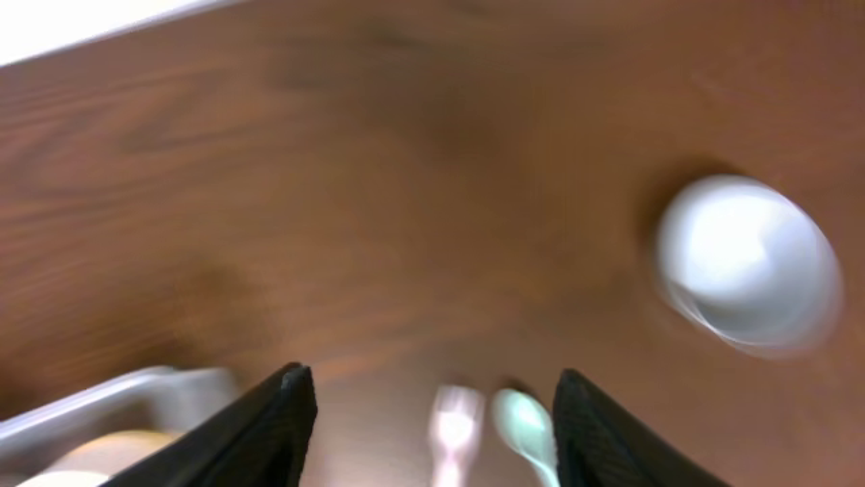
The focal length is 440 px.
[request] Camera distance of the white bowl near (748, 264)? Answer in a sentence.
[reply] From the viewpoint of this photo, the white bowl near (748, 264) is 36.5 cm away.
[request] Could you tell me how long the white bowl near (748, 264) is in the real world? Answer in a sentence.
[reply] Measured along its longest side, the white bowl near (748, 264) is about 16.6 cm.
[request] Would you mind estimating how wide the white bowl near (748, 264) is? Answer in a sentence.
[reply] Side to side, the width of the white bowl near (748, 264) is about 11.7 cm.
